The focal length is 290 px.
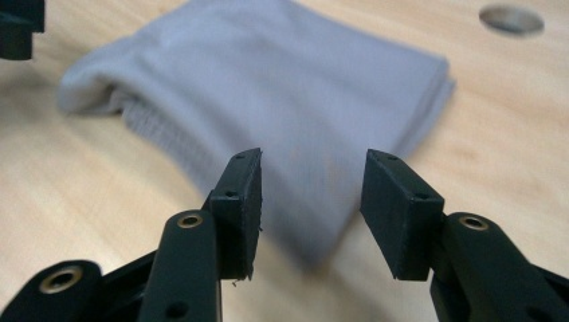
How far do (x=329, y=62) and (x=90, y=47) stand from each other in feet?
0.699

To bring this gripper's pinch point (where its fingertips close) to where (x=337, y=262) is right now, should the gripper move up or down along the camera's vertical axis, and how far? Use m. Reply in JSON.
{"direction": "down", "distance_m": 0.042}

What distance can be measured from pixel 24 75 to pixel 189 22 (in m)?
0.143

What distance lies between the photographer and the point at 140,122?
196 millimetres

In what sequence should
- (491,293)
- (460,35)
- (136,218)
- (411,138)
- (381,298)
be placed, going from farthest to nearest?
(460,35) > (411,138) > (136,218) > (381,298) > (491,293)

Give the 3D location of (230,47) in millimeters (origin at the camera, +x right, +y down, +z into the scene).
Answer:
(-41, -87, 224)

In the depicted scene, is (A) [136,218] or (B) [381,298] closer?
(B) [381,298]

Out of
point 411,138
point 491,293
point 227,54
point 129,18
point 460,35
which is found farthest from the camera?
point 129,18

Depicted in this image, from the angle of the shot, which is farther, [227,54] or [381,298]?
[227,54]

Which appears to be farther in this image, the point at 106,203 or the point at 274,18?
the point at 274,18

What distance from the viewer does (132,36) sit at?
24.4 cm

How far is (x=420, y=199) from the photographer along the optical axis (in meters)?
0.071

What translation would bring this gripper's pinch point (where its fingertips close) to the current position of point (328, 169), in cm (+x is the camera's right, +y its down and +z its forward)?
(1.6, -0.1, 5.1)

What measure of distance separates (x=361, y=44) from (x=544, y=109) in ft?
0.427

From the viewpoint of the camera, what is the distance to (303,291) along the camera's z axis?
0.134 m

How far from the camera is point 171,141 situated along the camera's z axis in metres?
0.183

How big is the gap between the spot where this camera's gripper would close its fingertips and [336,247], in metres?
0.047

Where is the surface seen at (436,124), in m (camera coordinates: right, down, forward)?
(0.099, -0.024, 0.189)

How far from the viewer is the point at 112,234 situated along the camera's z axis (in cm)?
15.5

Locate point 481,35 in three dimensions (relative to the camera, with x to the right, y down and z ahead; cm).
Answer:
(16.5, -10.5, 24.2)

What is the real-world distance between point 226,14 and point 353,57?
0.117 metres

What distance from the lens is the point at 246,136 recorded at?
0.175 m

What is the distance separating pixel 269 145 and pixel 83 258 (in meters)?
0.113

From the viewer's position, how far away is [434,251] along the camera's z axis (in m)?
0.073

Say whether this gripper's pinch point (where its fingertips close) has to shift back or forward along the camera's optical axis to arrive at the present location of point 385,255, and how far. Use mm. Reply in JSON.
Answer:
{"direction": "back", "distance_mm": 28}

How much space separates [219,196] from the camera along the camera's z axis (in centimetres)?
7.2

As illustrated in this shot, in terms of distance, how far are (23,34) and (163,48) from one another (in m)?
0.081
